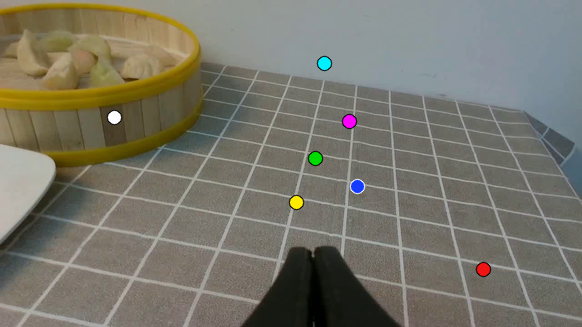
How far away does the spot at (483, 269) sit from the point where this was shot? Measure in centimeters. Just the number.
33.6
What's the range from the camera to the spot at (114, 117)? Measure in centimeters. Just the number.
37.1
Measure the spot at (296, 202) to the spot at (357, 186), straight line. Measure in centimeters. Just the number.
6.9
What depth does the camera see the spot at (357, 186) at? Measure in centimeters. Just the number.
40.7
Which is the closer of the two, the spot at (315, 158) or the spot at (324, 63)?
spot at (315, 158)
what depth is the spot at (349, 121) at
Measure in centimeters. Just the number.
51.4
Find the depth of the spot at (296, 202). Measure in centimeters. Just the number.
37.6
